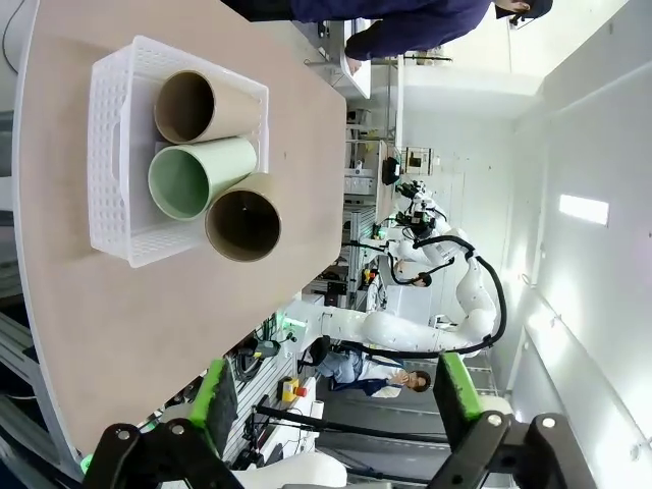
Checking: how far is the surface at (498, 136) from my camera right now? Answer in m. 4.20
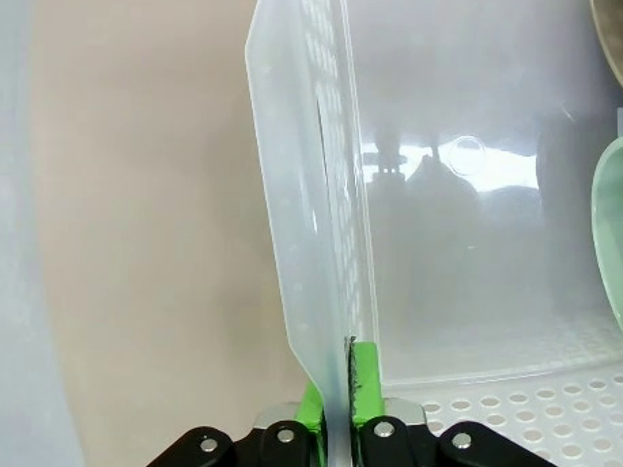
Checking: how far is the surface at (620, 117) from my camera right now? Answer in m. 0.16
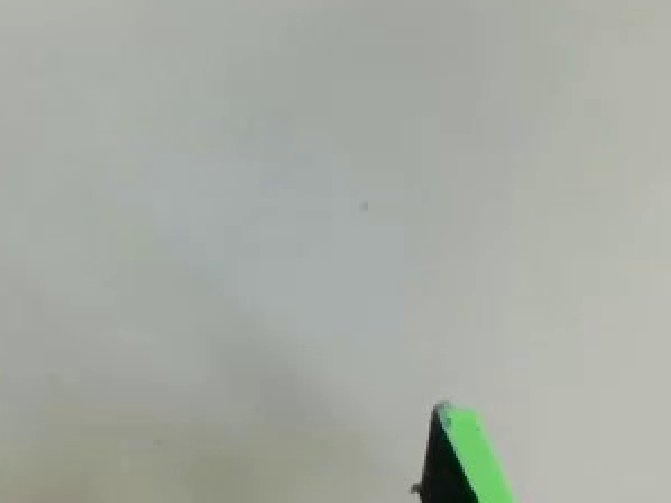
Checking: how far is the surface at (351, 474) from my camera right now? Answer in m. 0.26
